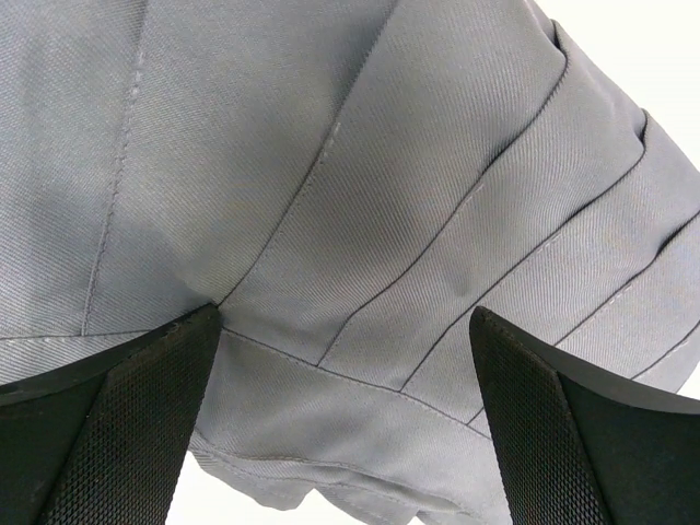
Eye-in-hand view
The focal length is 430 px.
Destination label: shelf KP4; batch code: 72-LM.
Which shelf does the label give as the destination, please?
The label gives shelf KP4 as the destination.

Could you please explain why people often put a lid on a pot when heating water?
A lid traps heat and steam, so the water boils sooner and less energy is used.

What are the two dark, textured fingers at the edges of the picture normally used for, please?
Gripping and holding objects

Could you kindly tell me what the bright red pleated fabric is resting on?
The pleated fabric is actually grey rather than red, and it is resting on a white surface.

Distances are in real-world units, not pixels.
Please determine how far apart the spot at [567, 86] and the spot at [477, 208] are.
1.9 in.

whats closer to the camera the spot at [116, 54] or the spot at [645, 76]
The spot at [116, 54].

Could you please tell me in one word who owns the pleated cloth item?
Unknown

